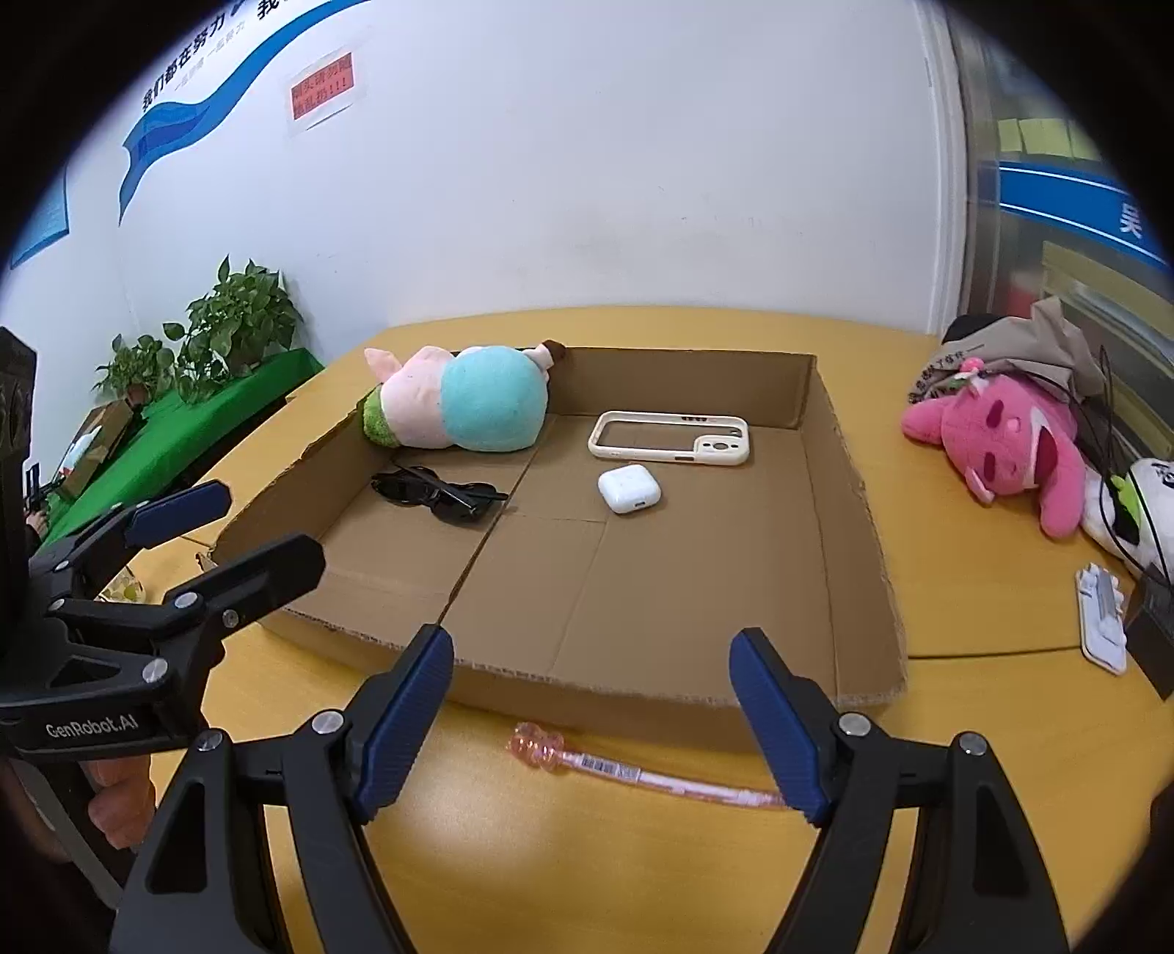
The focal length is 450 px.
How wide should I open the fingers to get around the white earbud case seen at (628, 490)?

Roughly 4.3cm

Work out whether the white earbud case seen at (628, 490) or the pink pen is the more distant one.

The white earbud case

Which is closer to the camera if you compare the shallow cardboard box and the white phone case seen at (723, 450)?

The shallow cardboard box

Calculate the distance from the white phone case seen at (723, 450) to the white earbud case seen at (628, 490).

Roughly 11.1cm

